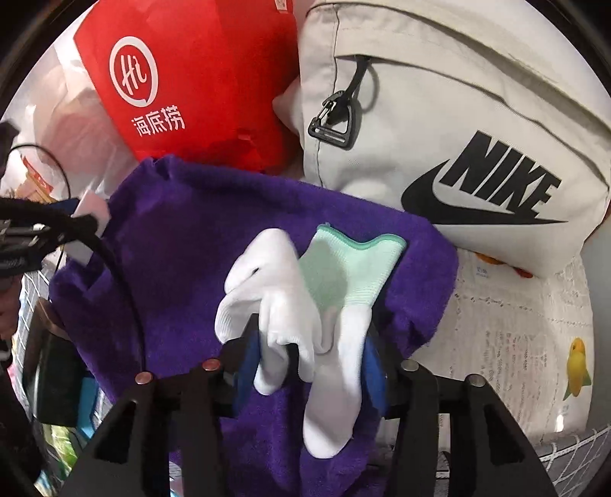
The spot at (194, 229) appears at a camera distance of 20 cm.
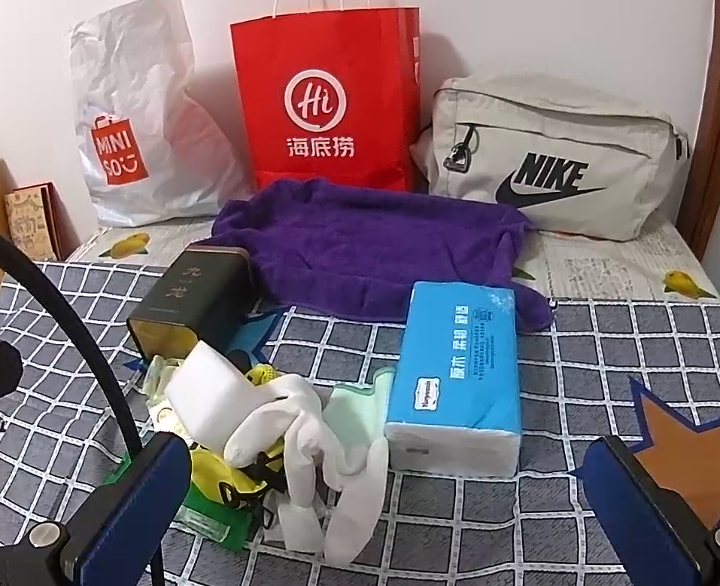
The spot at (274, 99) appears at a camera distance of 58 cm.
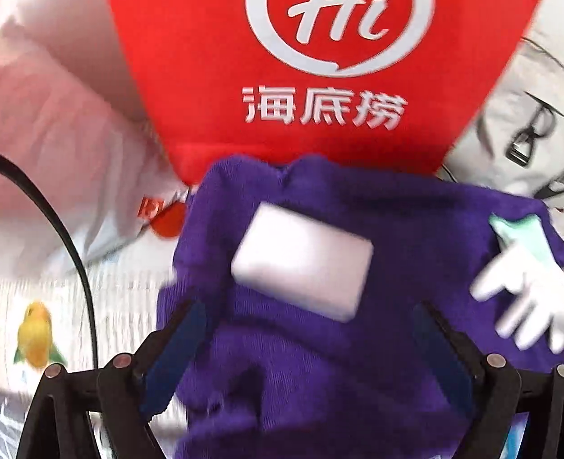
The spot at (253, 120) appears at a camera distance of 16 cm.
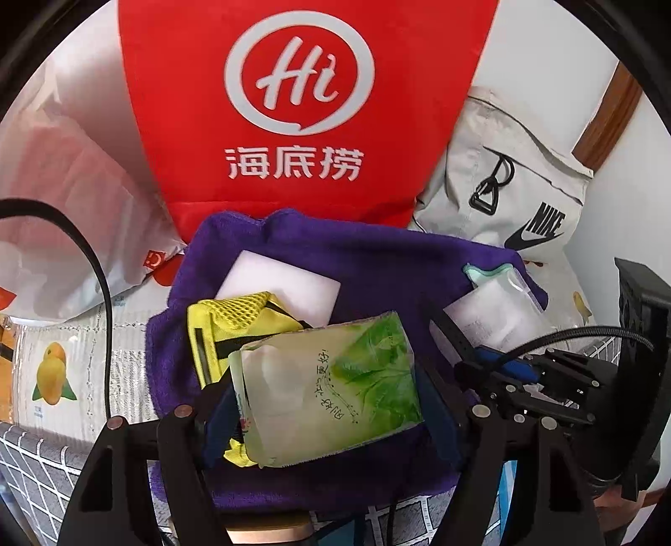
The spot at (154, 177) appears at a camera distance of 15 cm.
